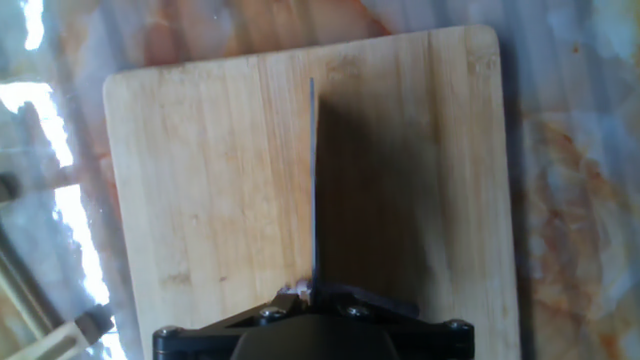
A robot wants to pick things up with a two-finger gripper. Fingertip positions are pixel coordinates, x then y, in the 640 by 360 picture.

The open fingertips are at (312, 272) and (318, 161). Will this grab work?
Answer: Yes

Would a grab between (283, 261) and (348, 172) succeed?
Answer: No

